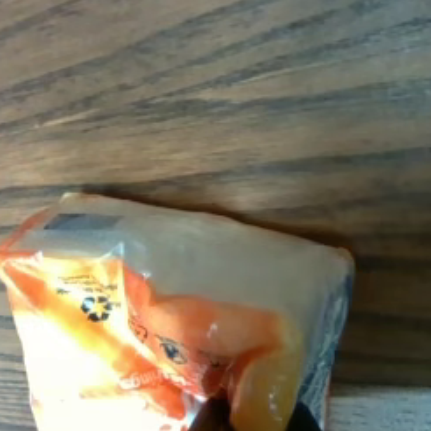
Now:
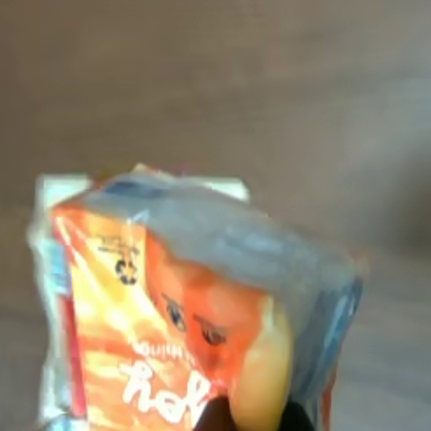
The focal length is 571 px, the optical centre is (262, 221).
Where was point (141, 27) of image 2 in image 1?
out of view
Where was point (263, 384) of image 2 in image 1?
moved
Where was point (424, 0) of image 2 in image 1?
out of view
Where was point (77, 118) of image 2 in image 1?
out of view
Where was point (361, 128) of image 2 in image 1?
out of view
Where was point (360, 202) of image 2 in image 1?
out of view
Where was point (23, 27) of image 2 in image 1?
out of view
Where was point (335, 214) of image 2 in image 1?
out of view
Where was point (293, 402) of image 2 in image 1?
on the gripper
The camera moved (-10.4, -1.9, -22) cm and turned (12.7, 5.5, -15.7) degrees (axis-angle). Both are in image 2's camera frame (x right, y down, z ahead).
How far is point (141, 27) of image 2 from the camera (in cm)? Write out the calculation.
Match in image 1: out of view, so can't triangulate
Depth by eye: about 36.1 cm
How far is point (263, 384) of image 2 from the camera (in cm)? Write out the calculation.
Match in image 1: it moved, so can't triangulate
Depth by eye: about 8.2 cm
